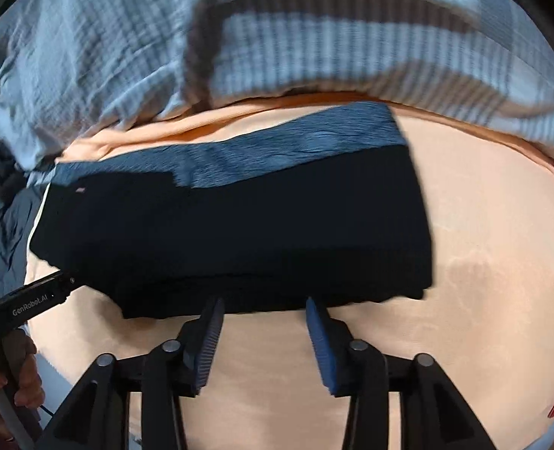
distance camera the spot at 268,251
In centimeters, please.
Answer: 16.7 cm
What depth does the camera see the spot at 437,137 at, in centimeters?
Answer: 19.3 cm
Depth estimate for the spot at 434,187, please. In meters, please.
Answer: 0.181 m
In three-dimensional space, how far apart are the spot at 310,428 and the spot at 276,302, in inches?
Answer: 4.1 in
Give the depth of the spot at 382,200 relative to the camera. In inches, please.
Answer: 6.7 in
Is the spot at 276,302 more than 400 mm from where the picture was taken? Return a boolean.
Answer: false
